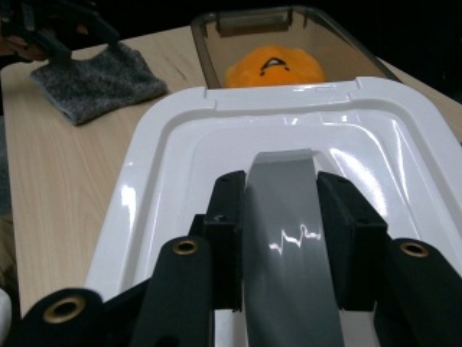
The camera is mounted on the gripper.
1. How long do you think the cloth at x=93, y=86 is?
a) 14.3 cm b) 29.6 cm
a)
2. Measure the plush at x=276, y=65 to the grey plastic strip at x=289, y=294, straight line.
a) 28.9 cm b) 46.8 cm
a)
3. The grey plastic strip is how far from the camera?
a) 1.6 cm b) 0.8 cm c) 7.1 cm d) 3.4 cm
c)
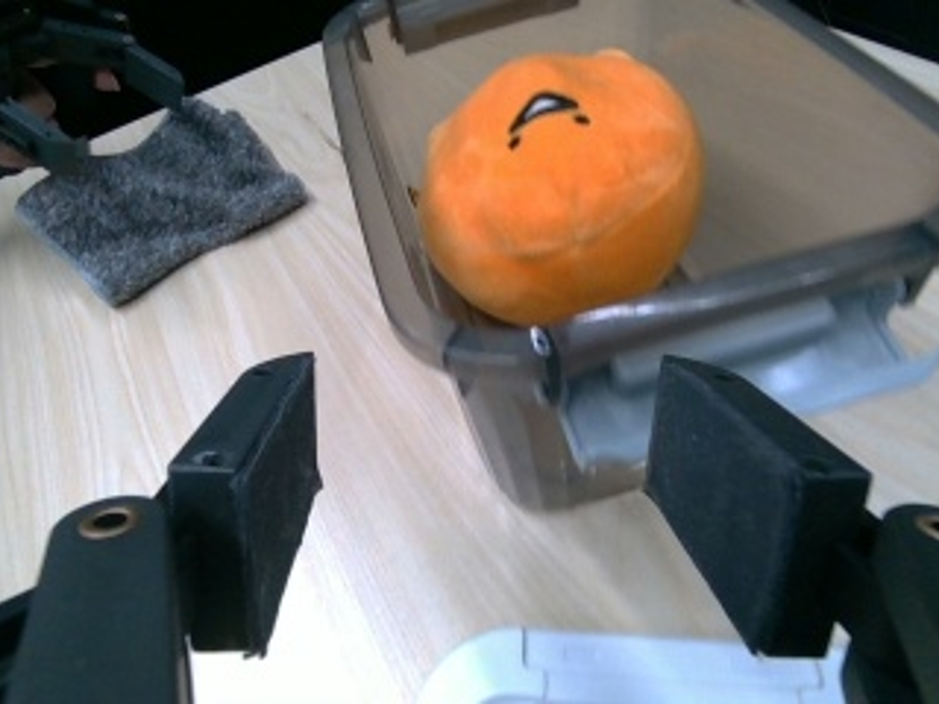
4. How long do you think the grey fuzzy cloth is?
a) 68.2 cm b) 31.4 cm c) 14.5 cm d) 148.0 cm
c)
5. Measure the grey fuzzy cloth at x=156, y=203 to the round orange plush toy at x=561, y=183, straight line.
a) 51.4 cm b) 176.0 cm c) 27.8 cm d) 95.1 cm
c)
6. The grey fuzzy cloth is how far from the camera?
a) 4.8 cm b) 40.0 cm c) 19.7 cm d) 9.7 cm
b)
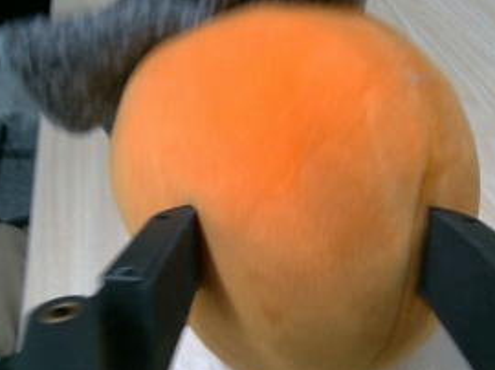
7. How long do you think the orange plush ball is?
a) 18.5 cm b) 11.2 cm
b)
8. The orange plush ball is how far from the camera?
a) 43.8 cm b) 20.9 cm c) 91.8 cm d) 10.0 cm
d)
